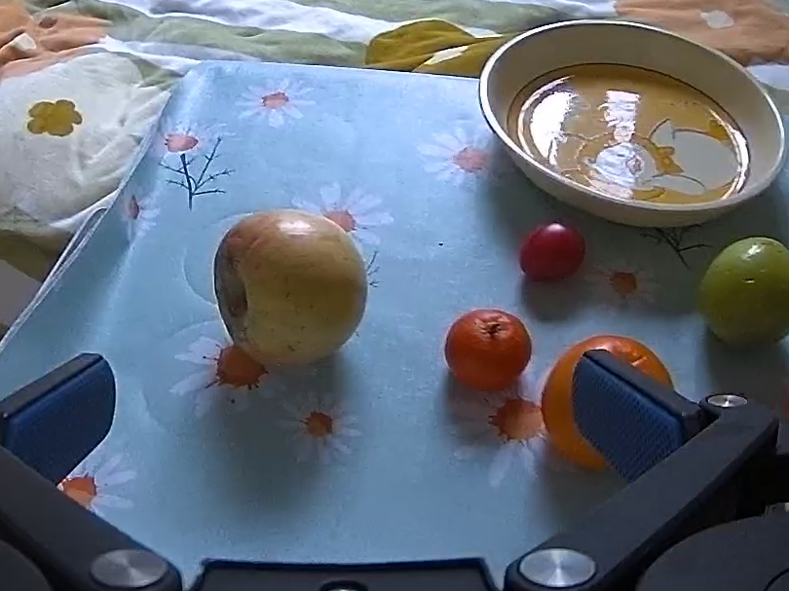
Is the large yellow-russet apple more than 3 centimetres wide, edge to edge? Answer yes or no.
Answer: yes
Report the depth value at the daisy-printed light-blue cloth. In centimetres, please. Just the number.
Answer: 28.2
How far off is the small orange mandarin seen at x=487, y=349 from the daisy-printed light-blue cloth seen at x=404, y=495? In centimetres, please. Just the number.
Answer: 7.2
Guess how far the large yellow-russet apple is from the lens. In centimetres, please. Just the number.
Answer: 30.0
